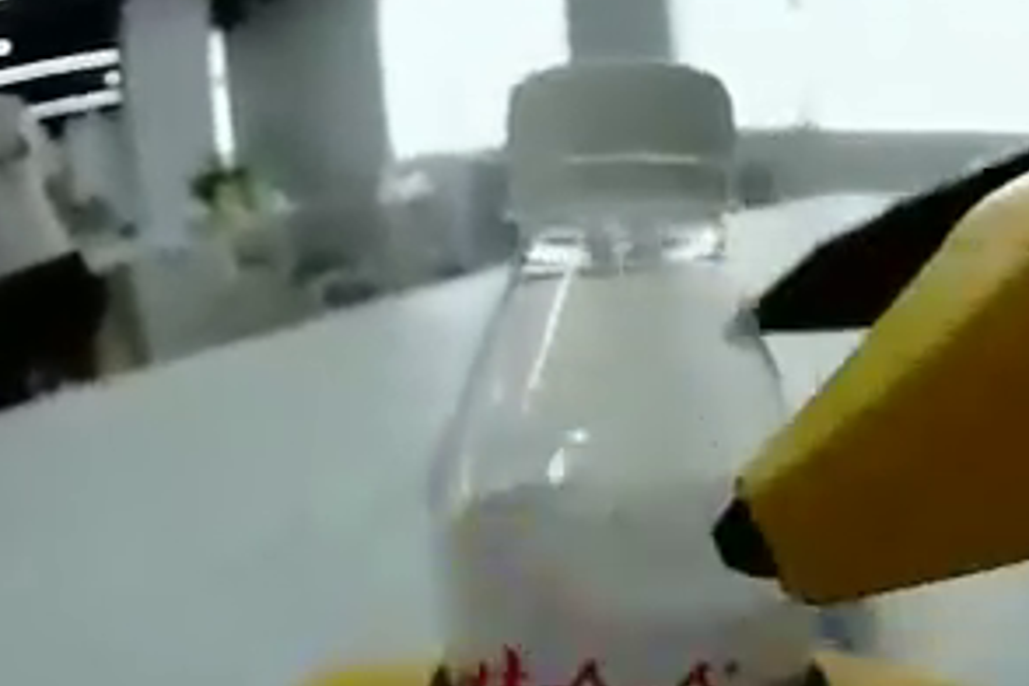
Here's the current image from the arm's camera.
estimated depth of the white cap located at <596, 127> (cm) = 9
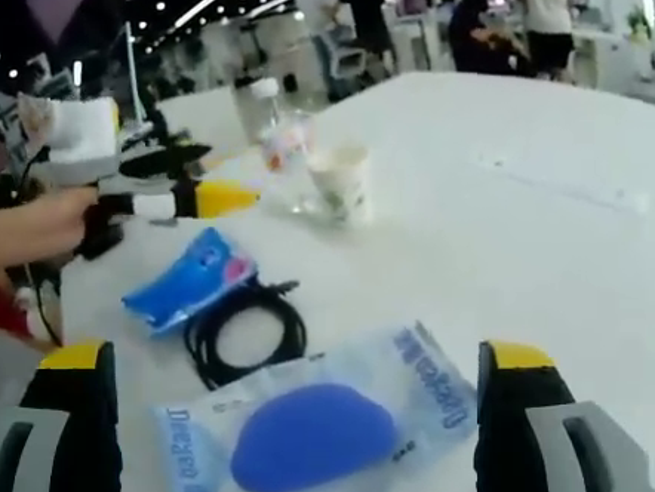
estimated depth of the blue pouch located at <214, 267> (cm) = 32
